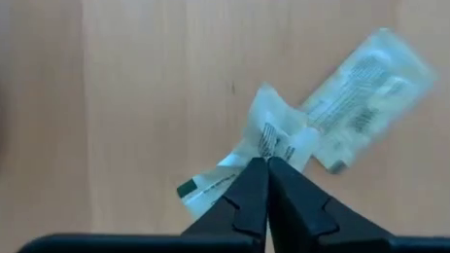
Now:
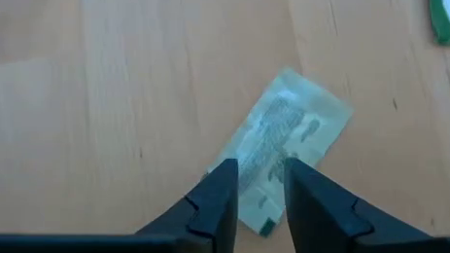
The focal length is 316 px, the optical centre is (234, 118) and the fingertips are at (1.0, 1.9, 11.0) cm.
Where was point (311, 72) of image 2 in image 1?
[404, 33]
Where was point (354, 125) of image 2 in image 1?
[433, 92]
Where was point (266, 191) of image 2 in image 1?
[344, 137]
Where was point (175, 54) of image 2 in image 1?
out of view
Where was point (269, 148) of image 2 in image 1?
[353, 100]
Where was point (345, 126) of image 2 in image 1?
[425, 92]
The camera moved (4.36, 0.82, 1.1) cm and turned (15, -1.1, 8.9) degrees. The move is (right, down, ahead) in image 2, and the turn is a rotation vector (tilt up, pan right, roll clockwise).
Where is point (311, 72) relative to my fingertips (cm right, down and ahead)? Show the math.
Same point in image 1: (404, 33)
Lens distortion: small
Without the rotation = (404, 33) rotated by (-15, 1.1, -8.9) degrees = (396, 92)
Parallax in x = 396 - 311 = 85 px
Pixels from centre = 396 - 234 = 162 px
Depth = (focal length · move right - pixels from centre · move ahead) / parallax = (316 · 4.36 - 162 · 1.1) / 85 = (1377.76 - 178.2) / 85 = 1199.56 / 85 = 14.1 cm
Right of the camera = (x - centre x) · depth / focal length = (311 - 234) · 14.1 / 316 = 3.4 cm
Down from the camera = (y - centre y) · depth / focal length = (72 - 118) · 14.1 / 316 = -2.1 cm
Offset = (right, down, depth) - fingertips = (3.4, -2.1, 14.1) - (1.0, 1.9, 11.0) = (2.4, -4.0, 3.1) cm
Between the fingers? no
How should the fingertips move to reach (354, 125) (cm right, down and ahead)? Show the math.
Same point in image 1: (433, 92)
Lens distortion: small
Without the rotation = (433, 92) rotated by (-15, 1.1, -8.9) degrees = (442, 144)
Parallax in x = 442 - 354 = 88 px
Pixels from centre = 442 - 234 = 208 px
Depth = (focal length · move right - pixels from centre · move ahead) / parallax = (316 · 4.36 - 208 · 1.1) / 88 = (1377.76 - 228.8) / 88 = 1148.96 / 88 = 13.1 cm
Right of the camera = (x - centre x) · depth / focal length = (354 - 234) · 13.1 / 316 = 5.0 cm
Down from the camera = (y - centre y) · depth / focal length = (125 - 118) · 13.1 / 316 = 0.3 cm
Offset = (right, down, depth) - fingertips = (5.0, 0.3, 13.1) - (1.0, 1.9, 11.0) = (4.0, -1.6, 2.1) cm
Between the fingers? no
